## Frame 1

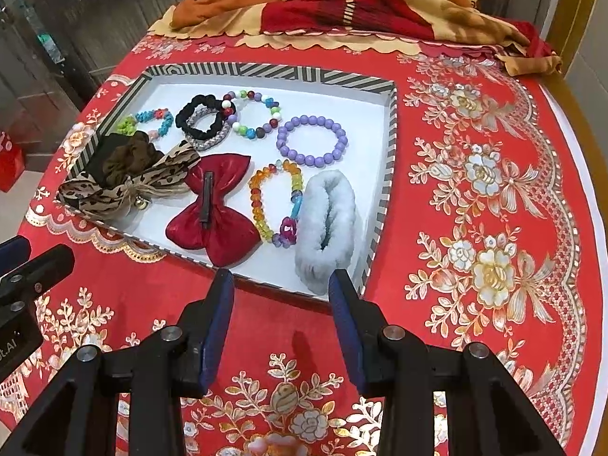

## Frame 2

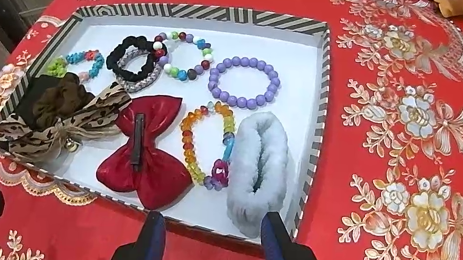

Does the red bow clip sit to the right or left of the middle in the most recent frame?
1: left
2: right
1: left

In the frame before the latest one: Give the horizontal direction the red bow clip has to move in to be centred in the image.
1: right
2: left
1: right

